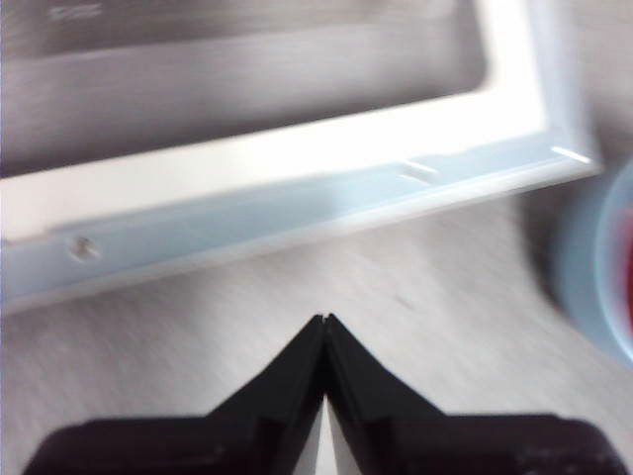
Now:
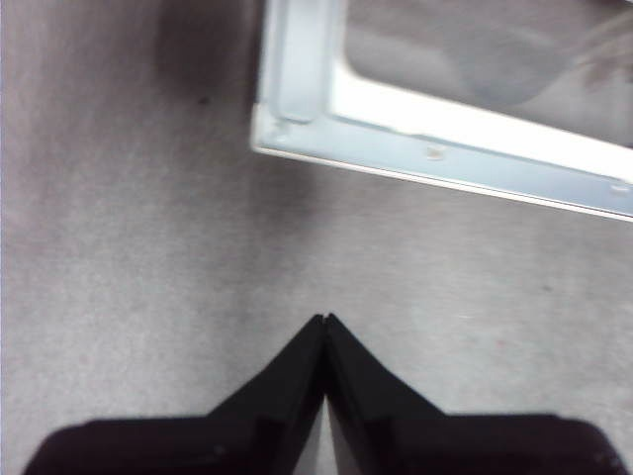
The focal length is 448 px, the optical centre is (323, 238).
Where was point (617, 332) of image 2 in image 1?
[526, 315]
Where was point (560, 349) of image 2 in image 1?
[451, 371]
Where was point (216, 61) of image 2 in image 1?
out of view
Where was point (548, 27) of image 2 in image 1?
out of view
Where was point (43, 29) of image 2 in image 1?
out of view
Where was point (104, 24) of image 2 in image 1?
out of view
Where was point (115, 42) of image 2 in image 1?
out of view
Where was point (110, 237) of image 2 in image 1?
out of view
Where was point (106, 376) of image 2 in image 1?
out of view
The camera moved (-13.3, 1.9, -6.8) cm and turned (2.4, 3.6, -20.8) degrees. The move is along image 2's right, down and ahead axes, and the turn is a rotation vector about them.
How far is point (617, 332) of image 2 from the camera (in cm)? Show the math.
In image 1: (526, 315)
Lens distortion: small
Without the rotation = (526, 315) rotated by (-2.4, -3.6, 20.8) degrees = (453, 394)
Shift in x = 453 - 617 = -164 px
Pixels from centre = 453 - 323 = 130 px
Depth = (focal length * move right - pixels from centre * move ahead) / shift = (448 * (-13.3) - 130 * (-6.8)) / (-164) = (-5958.4 - (-884)) / (-164) = -5074.4 / (-164) = 30.9 cm
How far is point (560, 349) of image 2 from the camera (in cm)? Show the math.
In image 1: (451, 371)
Lens distortion: small
Without the rotation = (451, 371) rotated by (-2.4, -3.6, 20.8) degrees = (365, 422)
Shift in x = 365 - 560 = -195 px
Pixels from centre = 365 - 323 = 42 px
Depth = (focal length * move right - pixels from centre * move ahead) / shift = (448 * (-13.3) - 42 * (-6.8)) / (-195) = (-5958.4 - (-285.6)) / (-195) = -5672.8 / (-195) = 29.1 cm
